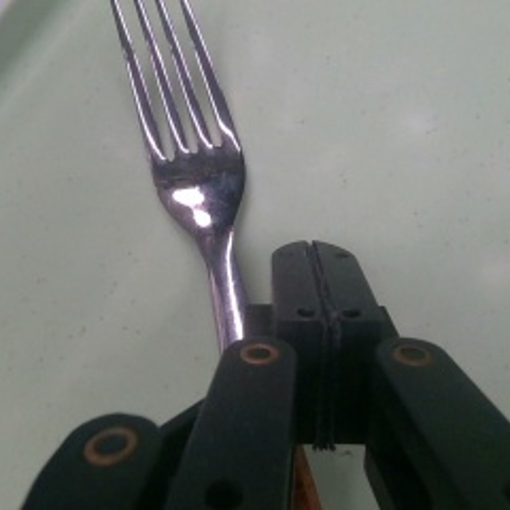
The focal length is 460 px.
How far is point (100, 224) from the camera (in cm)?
12.0
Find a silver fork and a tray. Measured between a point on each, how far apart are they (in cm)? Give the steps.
Silver fork: at (200, 175), depth ≈ 12.0 cm
Tray: at (474, 137), depth ≈ 11.9 cm
Offset across the image ≈ 7.2 cm
Depth offset = 12.0 - 11.9 = 0.1 cm
Total distance = √(offset across the image² + depth offset²) = √(7.2² + 0.1²) = 7.2 cm
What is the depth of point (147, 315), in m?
0.11
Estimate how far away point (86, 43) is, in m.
0.13
